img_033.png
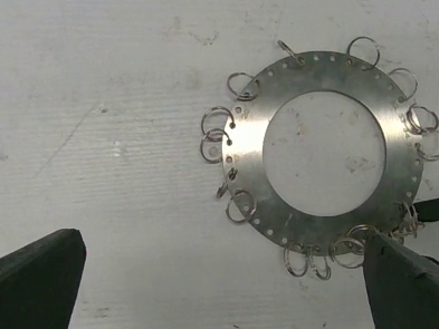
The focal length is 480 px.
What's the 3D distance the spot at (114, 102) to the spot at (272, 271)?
~15.4 centimetres
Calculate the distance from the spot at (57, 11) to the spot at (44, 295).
~25.2 centimetres
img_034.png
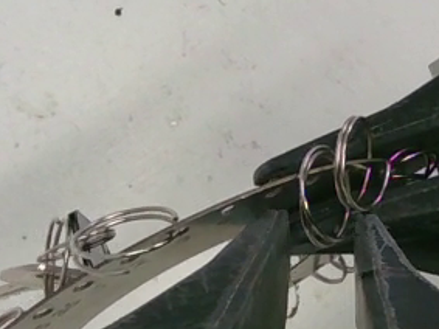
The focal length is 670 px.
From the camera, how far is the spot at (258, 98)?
~50.8 centimetres
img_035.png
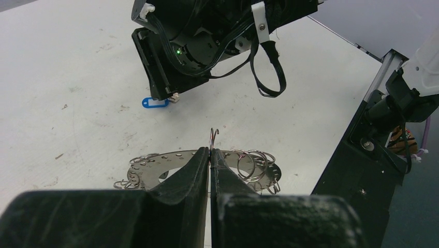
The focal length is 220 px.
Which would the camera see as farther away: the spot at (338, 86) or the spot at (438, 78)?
the spot at (338, 86)
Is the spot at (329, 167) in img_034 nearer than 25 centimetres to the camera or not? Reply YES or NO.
YES
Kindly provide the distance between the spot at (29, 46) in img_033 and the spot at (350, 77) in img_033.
~21.5 centimetres
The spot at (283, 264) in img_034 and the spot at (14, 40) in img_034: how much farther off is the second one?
~31.0 centimetres
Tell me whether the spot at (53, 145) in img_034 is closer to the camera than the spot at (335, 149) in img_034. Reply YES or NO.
NO
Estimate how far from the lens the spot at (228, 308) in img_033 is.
~31.6 centimetres
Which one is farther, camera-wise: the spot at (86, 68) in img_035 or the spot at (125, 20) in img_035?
the spot at (125, 20) in img_035
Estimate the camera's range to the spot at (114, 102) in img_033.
~32.3 centimetres
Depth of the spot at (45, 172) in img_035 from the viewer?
~32.7 centimetres
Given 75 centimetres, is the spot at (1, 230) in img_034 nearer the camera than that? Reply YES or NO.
YES
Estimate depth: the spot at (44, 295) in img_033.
~12.2 centimetres
